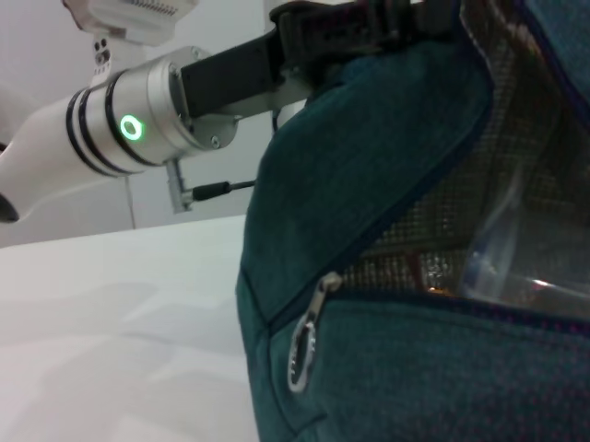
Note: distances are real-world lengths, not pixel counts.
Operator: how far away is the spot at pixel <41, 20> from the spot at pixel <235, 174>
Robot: 51.3 centimetres
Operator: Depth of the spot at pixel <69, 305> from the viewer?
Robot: 51.9 centimetres
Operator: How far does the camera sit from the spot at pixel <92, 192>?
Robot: 128.9 centimetres
